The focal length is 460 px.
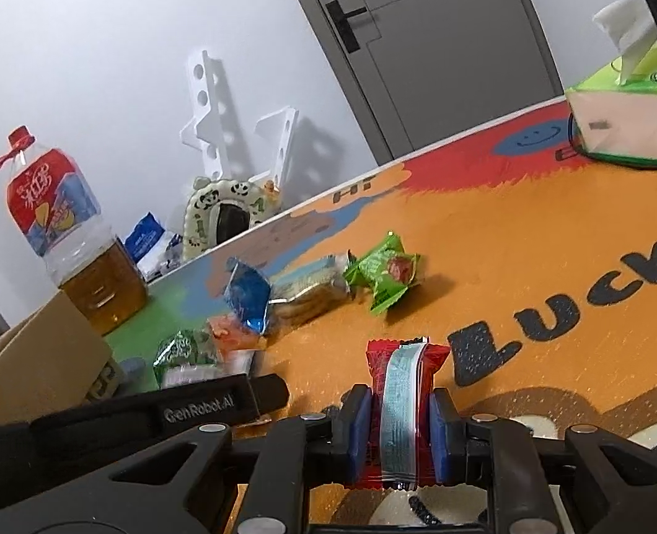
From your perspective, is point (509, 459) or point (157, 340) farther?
point (157, 340)

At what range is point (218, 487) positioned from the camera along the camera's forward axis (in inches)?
3.20

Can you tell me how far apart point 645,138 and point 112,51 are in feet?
7.063

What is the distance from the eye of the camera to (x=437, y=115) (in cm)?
182.0

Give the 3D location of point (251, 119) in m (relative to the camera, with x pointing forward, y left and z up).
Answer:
(1.893, 0.341, 0.626)

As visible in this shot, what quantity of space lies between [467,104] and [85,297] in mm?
1687

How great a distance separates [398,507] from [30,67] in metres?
2.532

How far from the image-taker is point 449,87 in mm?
1762

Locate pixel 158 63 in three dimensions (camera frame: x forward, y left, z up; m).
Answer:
(1.804, 0.770, 0.886)

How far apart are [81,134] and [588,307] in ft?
7.617

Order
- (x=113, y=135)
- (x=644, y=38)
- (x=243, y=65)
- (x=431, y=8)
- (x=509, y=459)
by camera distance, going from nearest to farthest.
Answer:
(x=509, y=459), (x=644, y=38), (x=431, y=8), (x=243, y=65), (x=113, y=135)

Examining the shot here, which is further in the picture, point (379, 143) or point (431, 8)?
point (379, 143)

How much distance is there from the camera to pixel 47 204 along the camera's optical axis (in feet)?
1.627

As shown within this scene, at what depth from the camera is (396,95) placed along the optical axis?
1.802 metres

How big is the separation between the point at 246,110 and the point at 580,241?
6.037 feet

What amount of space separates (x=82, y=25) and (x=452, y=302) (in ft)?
7.386

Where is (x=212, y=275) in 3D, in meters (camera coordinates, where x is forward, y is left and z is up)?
(0.521, 0.134, -0.009)

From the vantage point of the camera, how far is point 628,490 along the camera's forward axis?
0.057m

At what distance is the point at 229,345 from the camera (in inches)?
12.01

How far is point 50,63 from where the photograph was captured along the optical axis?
1.811 metres

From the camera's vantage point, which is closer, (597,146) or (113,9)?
(597,146)

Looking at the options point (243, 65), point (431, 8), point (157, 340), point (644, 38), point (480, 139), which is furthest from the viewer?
point (243, 65)

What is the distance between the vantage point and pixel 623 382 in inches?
5.69
